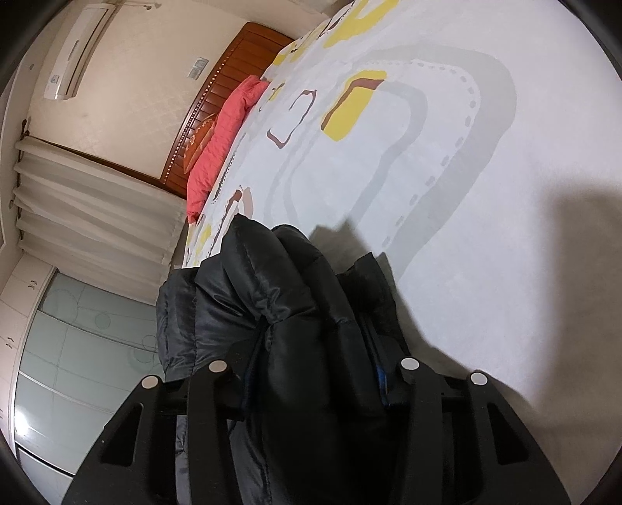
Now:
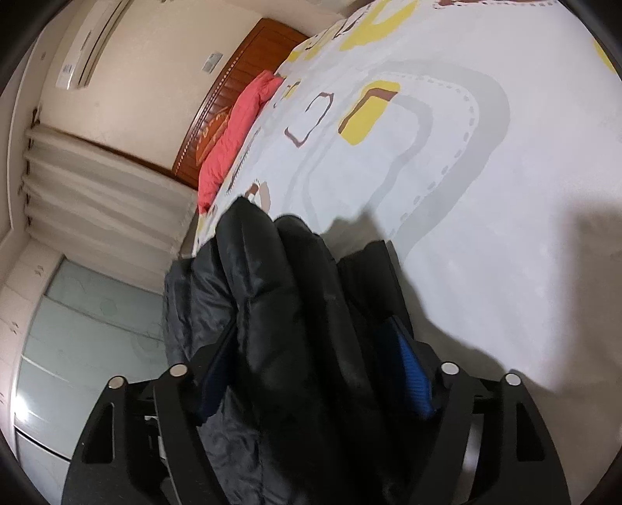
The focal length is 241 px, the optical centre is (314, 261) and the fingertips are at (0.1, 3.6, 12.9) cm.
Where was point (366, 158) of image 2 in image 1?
[351, 153]
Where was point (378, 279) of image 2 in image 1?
[369, 298]
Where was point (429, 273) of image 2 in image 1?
[431, 289]
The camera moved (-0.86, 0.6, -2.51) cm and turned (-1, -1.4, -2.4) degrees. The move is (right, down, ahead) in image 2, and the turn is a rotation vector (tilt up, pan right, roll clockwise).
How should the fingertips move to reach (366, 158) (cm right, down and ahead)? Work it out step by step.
Same point in image 1: (351, 153)
Lens distortion: small
With the camera's turn undone = (351, 153) rotated by (1, 1.4, 2.4) degrees = (362, 149)
Disparity in y = 149 - 158 = -9 px, too small to triangulate
Depth ≈ 18.8 cm
Right of the camera ≈ 4.4 cm
Down from the camera ≈ -8.7 cm
From the fingertips = (right, down, depth) - fingertips = (4.4, -8.7, 18.8) - (0.1, 3.6, 12.9) = (4.3, -12.3, 5.9) cm
Would closing now pinch that exact spot? no
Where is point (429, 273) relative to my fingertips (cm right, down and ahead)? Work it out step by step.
Same point in image 1: (431, 289)
Lens distortion: too large to triangulate
Depth ≈ 11.7 cm
Right of the camera ≈ 6.1 cm
Down from the camera ≈ 0.6 cm
From the fingertips = (right, down, depth) - fingertips = (6.1, 0.6, 11.7) - (0.1, 3.6, 12.9) = (6.0, -3.0, -1.2) cm
Would closing now pinch that exact spot? no
